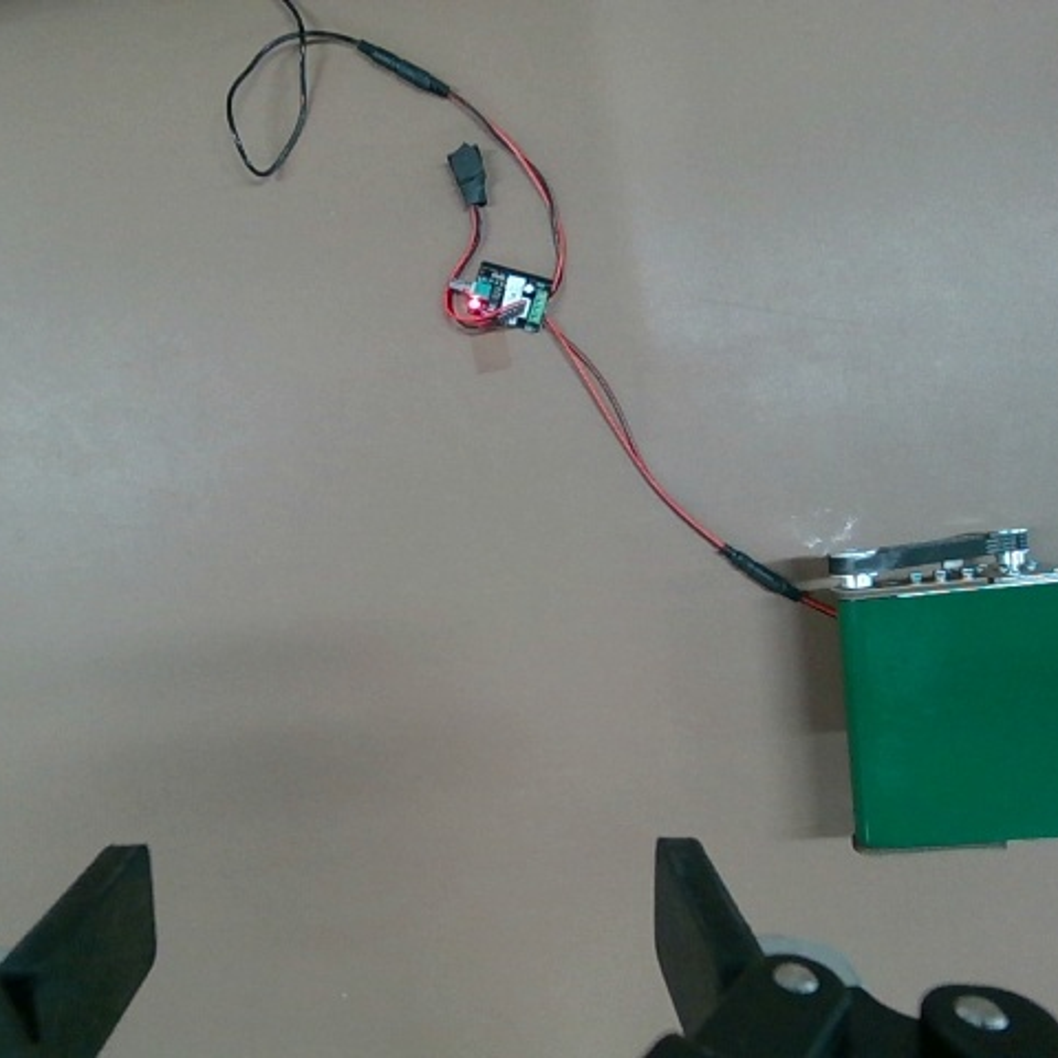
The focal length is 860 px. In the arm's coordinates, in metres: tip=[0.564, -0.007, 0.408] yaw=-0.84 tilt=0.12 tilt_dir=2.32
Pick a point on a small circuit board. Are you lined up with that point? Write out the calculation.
Small circuit board: at (503, 287)
Going straight down, the gripper lands at: (523, 574)
Gap right in the picture ≈ -0.010 m
Gap up in the picture ≈ 0.187 m
Picture right, in the arm's axes = (cos(yaw), sin(yaw)) = (cos(-0.84), sin(-0.84)) = (0.667, -0.745)
Picture up, in the arm's axes = (-sin(yaw), cos(yaw)) = (0.745, 0.667)
Move = gap right × picture right + gap up × picture up = -0.010 × (0.667, -0.745) + 0.187 × (0.745, 0.667) = (0.133, 0.132) m
New position = tip + move = (0.564, -0.007) + (0.133, 0.132) = (0.697, 0.125) m
Length of the move = √(0.133² + 0.132²) = 0.187 m
Lined up (within 0.02 m)? 0.187 ≥ 0.02, so no
